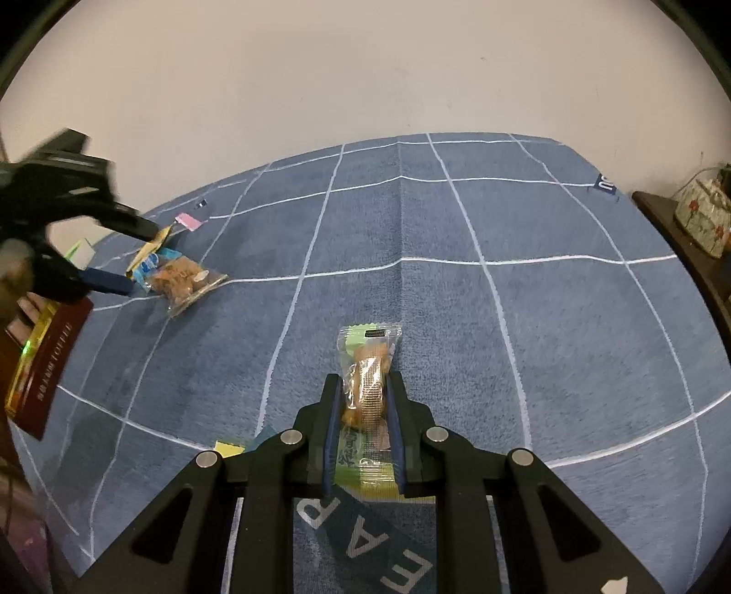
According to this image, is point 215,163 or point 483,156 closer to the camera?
point 483,156

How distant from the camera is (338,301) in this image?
0.172m

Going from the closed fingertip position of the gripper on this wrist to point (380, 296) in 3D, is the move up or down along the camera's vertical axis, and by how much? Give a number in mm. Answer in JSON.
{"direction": "up", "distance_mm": 45}

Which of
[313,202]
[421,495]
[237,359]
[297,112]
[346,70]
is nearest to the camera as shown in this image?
[421,495]

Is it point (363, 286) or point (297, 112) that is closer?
point (363, 286)

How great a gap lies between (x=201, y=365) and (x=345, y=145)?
0.367m

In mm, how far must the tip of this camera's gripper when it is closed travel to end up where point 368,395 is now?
20

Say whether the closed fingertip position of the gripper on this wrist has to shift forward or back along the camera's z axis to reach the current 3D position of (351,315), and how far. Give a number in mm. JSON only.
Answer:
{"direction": "forward", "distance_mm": 34}

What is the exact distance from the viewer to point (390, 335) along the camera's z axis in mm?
145

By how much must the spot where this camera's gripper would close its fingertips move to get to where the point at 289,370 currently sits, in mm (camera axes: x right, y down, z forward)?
(-42, -4, 18)

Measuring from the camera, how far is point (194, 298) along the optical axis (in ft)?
0.664

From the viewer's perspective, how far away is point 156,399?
0.150m

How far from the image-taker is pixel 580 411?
0.097 metres

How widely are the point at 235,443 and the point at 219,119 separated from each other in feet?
1.580

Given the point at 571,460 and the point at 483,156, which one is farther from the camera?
the point at 483,156

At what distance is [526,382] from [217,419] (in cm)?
16.2

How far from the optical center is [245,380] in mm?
148

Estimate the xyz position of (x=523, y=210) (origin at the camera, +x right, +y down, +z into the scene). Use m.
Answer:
(0.134, -0.084, 0.199)

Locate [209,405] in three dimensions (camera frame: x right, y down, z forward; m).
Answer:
(-0.091, 0.055, 0.141)

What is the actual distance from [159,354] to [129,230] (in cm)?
9.8

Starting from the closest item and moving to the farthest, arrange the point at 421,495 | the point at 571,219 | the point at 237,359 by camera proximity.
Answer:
the point at 421,495 → the point at 237,359 → the point at 571,219

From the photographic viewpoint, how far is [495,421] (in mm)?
108

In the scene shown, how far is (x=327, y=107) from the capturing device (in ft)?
1.104

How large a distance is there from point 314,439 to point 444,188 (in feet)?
0.788

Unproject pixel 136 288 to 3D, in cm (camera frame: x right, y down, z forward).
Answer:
(-27.2, -2.7, 25.6)

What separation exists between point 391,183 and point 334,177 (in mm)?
78

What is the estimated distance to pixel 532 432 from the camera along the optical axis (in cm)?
10.0
